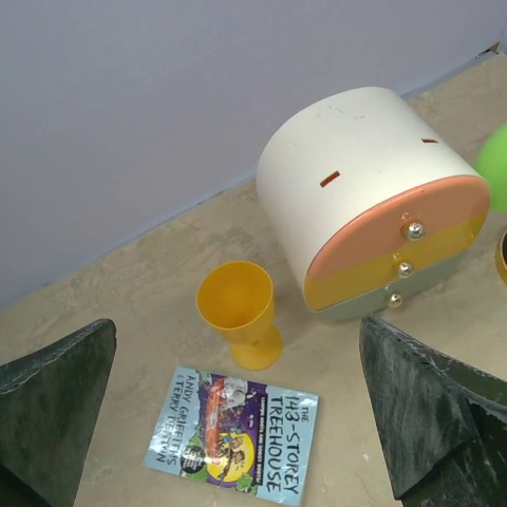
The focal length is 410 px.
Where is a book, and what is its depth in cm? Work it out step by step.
Position in the image: (228, 432)
Opposite edges: (158, 419), (309, 451)
Span in pixels = √((309 - 158)² + (451 - 419)²) = 154 px
Real span ≈ 19.6 cm
Distance from the camera = focal length · real span / span in pixels = 410 · 19.6 / 154 = 52.2 cm
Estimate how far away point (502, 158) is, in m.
0.440
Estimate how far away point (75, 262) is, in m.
0.705
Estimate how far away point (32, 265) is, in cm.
66.3
